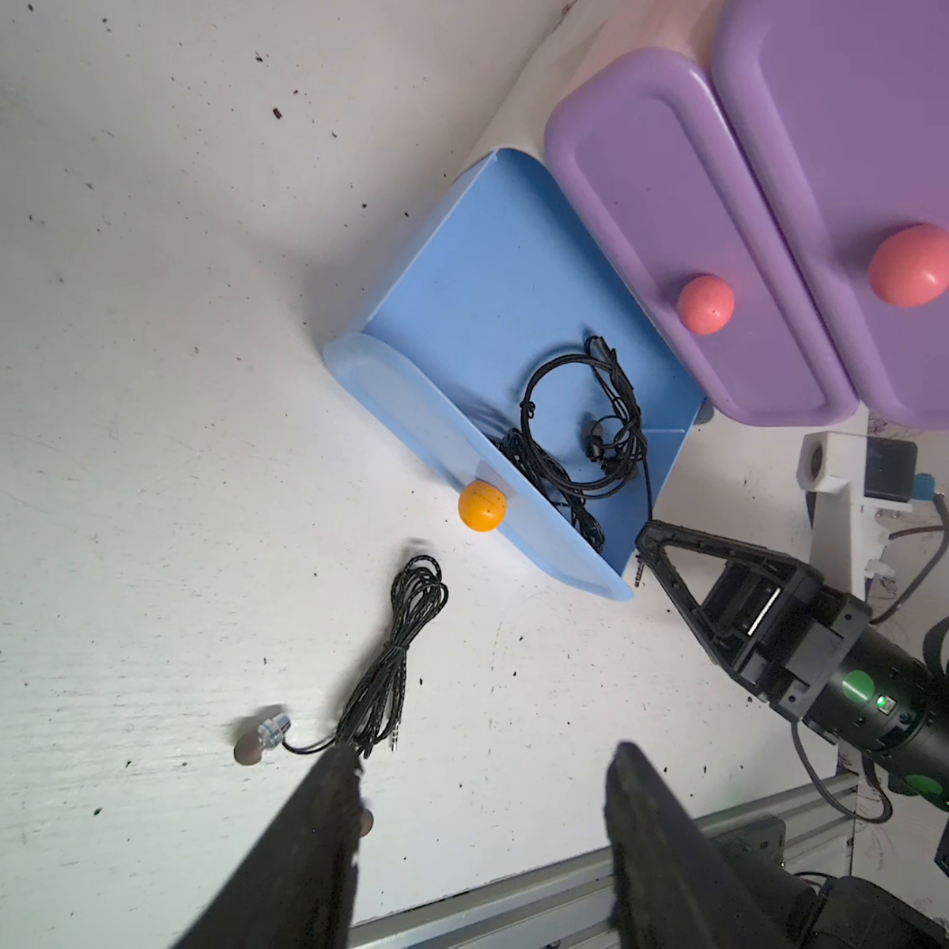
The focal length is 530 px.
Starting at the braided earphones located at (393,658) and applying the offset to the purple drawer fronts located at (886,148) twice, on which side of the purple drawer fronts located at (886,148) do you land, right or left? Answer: Right.
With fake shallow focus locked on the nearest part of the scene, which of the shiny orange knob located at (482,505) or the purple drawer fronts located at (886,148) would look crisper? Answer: The purple drawer fronts.
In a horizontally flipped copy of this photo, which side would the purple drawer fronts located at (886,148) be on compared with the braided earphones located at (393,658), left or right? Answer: Left.
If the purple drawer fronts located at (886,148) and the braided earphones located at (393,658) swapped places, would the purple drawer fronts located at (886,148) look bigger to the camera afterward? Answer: No.
